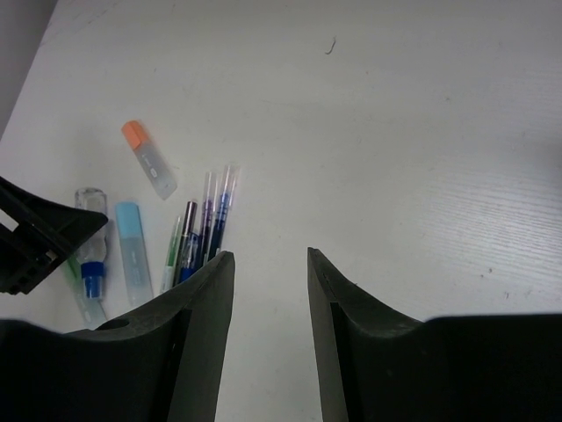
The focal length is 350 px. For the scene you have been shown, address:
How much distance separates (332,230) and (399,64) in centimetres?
15.7

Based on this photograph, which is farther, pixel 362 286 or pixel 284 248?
pixel 284 248

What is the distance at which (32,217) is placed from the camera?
0.31 m

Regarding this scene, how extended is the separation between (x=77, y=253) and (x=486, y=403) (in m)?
0.45

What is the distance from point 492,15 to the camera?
0.28 m

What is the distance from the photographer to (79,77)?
50.7 centimetres

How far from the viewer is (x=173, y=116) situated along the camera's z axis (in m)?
0.41

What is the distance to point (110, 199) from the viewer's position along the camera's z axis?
0.42m

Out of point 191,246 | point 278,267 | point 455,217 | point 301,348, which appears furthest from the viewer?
point 191,246

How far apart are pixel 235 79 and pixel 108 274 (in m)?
0.26

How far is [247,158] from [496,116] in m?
0.22

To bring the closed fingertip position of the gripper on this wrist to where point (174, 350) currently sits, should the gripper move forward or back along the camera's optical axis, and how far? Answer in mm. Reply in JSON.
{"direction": "back", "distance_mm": 81}

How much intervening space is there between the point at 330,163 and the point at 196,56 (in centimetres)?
22.8

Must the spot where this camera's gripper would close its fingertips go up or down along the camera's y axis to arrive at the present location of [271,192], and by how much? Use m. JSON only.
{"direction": "up", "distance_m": 0.039}

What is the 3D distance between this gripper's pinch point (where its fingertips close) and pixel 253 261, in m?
0.17

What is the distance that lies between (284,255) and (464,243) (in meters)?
0.14

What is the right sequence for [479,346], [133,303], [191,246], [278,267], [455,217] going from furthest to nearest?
[133,303], [191,246], [278,267], [455,217], [479,346]

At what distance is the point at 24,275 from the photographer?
1.039 ft

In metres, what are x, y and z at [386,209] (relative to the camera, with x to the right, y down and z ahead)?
(0.084, -0.003, 0.280)

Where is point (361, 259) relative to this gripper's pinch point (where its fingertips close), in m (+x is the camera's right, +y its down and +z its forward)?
(0.069, 0.018, 0.131)

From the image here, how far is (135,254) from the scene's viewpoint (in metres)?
0.37

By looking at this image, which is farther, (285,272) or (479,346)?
(285,272)

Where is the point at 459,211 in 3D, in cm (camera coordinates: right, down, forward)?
(13.2, -0.2, 25.8)

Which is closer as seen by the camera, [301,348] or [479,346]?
[479,346]

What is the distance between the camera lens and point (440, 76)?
0.28 meters

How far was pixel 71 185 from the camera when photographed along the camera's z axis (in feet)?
1.51

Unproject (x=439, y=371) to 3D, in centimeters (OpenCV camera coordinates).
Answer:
(1.5, 1.5, 3.2)
